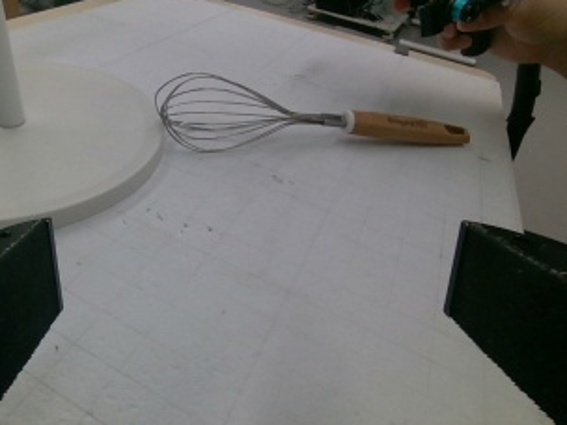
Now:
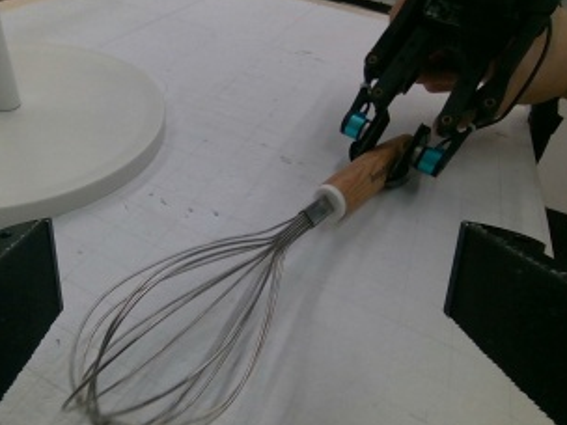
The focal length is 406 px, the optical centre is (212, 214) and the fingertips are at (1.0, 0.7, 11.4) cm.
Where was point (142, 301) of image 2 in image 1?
[139, 311]
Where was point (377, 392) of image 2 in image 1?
[360, 401]
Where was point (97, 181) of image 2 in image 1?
[97, 196]
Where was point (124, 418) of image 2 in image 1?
[118, 422]
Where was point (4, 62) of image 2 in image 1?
[12, 80]
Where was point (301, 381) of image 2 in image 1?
[287, 390]
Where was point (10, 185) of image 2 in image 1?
[13, 198]
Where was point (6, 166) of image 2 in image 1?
[10, 180]
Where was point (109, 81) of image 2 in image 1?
[110, 99]
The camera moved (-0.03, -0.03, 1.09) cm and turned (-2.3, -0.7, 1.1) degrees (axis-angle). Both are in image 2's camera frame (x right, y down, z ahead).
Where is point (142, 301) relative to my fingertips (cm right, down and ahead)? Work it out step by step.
Same point in image 1: (139, 311)
Lens distortion: small
Corrected for the turn = (139, 311) rotated by (2.3, 0.7, -1.1) degrees = (146, 295)
Shift in y = 295 - 301 = -6 px, too small to triangulate
Estimated depth ≈ 18.2 cm
Right of the camera = (x - centre x) × depth / focal length = (142 - 212) × 18.2 / 406 = -3.1 cm
Down from the camera = (y - centre y) × depth / focal length = (301 - 214) × 18.2 / 406 = 3.9 cm
Offset = (right, down, depth) - fingertips = (-3.1, 3.9, 18.2) - (1.0, 0.7, 11.4) = (-4.1, 3.2, 6.8) cm
Would closing now pinch that exact spot? no
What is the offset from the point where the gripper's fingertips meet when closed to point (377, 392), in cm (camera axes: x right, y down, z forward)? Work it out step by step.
Same point in image 1: (360, 401)
Lens distortion: small
Corrected for the turn = (360, 401) rotated by (2.3, 0.7, -1.1) degrees = (366, 380)
Shift in y = 380 - 392 = -12 px
Pixels from centre = 380 - 214 = 166 px
Depth = (focal length × move down - pixels from centre × move ahead) / shift = (406 × (-0.03) - 166 × 1.09) / (-12) = (-12.18 - 180.94) / (-12) = -193.12 / (-12) = 16.1 cm
Right of the camera = (x - centre x) × depth / focal length = (377 - 212) × 16.1 / 406 = 6.5 cm
Down from the camera = (y - centre y) × depth / focal length = (392 - 214) × 16.1 / 406 = 7.1 cm
Offset = (right, down, depth) - fingertips = (6.5, 7.1, 16.1) - (1.0, 0.7, 11.4) = (5.5, 6.4, 4.7) cm
Would closing now pinch that exact spot? no
